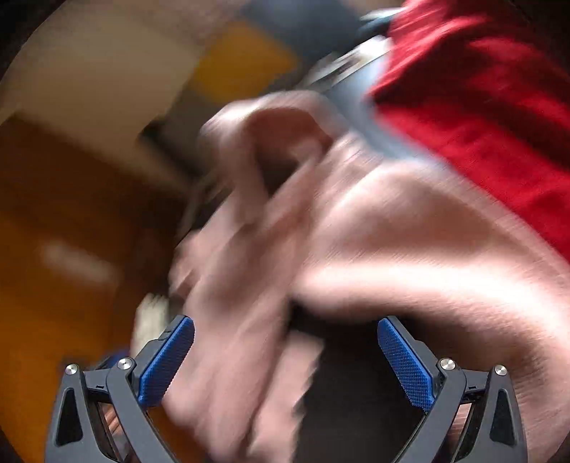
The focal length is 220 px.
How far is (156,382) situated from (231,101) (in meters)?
0.95

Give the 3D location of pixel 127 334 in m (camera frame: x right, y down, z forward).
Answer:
(-0.818, 0.516, 0.836)

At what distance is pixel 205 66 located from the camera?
689mm

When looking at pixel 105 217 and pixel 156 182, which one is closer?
pixel 105 217

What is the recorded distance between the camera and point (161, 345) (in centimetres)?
7.4

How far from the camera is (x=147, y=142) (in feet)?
3.29

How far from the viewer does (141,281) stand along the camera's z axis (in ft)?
3.43

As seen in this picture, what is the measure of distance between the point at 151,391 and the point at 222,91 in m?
0.97

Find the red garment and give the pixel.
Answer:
(483, 106)

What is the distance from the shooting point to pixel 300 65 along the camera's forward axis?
0.61m

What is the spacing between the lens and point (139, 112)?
0.94 meters

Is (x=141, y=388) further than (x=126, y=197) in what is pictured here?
No

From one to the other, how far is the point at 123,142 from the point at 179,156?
0.53 m

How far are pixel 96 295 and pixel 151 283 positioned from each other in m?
0.36

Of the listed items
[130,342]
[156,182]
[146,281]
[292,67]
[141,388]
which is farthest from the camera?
[156,182]

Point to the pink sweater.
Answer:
(375, 250)

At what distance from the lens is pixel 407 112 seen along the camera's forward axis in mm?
177

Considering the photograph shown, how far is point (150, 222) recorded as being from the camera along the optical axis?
1268 mm

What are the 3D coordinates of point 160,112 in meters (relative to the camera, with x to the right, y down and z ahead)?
(-0.702, -0.690, 0.981)
